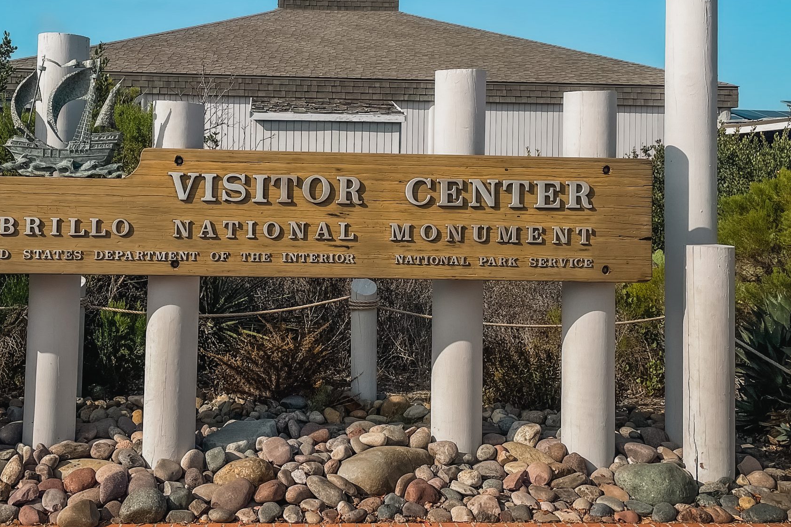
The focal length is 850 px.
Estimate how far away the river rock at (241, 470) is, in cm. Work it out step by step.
Endpoints: (214, 473), (275, 476)
Actual size: about 37.9 cm
Apparent size = sqrt((275 - 214)^2 + (476 - 473)^2) = 61 px
Depth = focal length * actual size / apparent size = 850 * 37.9 / 61 = 528.1 cm
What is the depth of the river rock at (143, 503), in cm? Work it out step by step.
Endpoints: (119, 511), (168, 510)
Actual size: about 28.3 cm
Apparent size = sqrt((168 - 119)^2 + (511 - 510)^2) = 49 px
Depth = focal length * actual size / apparent size = 850 * 28.3 / 49 = 490.9 cm
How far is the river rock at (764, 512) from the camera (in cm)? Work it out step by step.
Endpoints: (742, 512), (786, 512)
Actual size: about 26.2 cm
Apparent size = 786 - 742 = 44 px
Depth = focal length * actual size / apparent size = 850 * 26.2 / 44 = 506.1 cm
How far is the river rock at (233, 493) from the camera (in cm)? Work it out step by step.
Endpoints: (211, 504), (255, 487)
Actual size: about 28.5 cm
Apparent size = sqrt((255 - 211)^2 + (504 - 487)^2) = 47 px
Depth = focal length * actual size / apparent size = 850 * 28.5 / 47 = 515.4 cm
